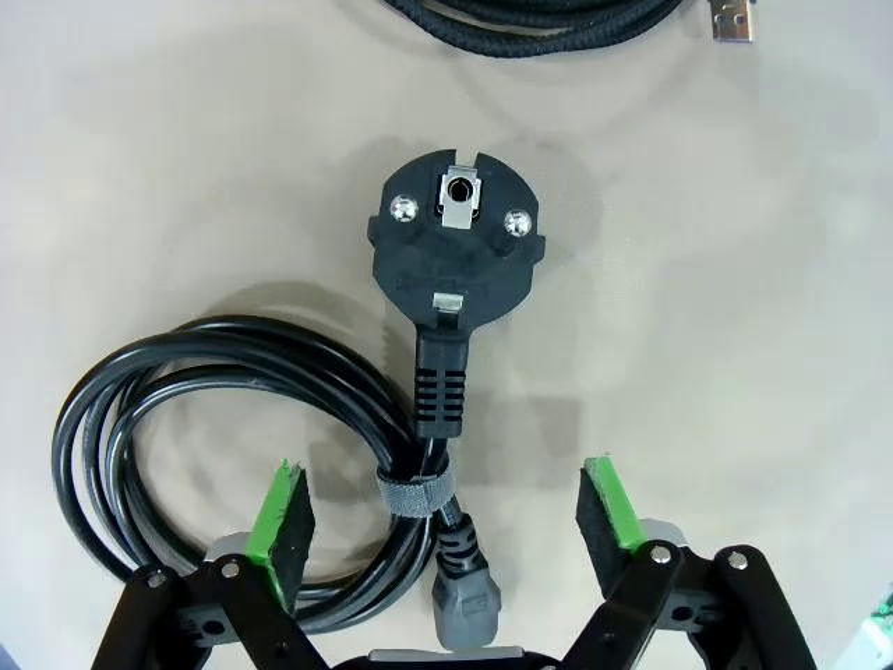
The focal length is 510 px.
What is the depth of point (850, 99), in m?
0.12
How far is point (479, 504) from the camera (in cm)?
16.0
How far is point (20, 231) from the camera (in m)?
0.12
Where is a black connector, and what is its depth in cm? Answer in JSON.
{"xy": [456, 243], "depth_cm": 9.8}
